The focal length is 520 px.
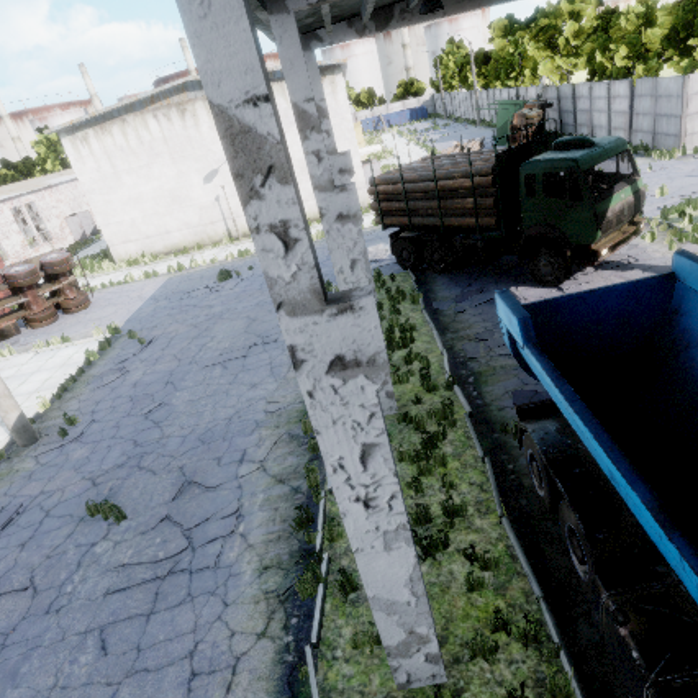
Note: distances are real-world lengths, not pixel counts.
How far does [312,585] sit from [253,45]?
22.4ft

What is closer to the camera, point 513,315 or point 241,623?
point 513,315

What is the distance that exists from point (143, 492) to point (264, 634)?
16.2 ft

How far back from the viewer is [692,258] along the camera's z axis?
7153 mm

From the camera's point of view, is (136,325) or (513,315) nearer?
(513,315)

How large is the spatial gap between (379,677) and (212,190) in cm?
3049

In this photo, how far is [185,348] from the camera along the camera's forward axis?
18.2 metres

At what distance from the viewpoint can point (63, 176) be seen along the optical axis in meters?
53.7

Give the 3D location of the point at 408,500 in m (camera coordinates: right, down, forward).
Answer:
(1.05, 2.63, 8.91)

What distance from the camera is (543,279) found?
1565cm

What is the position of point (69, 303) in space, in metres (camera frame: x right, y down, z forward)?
(-13.11, -2.07, 25.66)

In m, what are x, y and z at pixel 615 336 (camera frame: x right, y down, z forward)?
(4.18, -0.18, 7.97)

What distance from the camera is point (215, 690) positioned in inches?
263

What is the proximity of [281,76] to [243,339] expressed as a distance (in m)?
19.1

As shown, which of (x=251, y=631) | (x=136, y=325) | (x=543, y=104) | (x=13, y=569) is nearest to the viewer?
(x=251, y=631)

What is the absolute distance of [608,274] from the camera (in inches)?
606

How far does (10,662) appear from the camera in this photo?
26.0ft

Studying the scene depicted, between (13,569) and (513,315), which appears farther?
(13,569)

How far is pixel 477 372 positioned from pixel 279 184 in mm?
9367

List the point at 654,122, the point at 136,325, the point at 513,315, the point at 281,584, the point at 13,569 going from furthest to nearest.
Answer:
the point at 654,122 → the point at 136,325 → the point at 13,569 → the point at 281,584 → the point at 513,315

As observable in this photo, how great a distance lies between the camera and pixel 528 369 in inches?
311

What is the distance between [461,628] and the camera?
6.57 meters

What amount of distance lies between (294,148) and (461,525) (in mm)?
27760
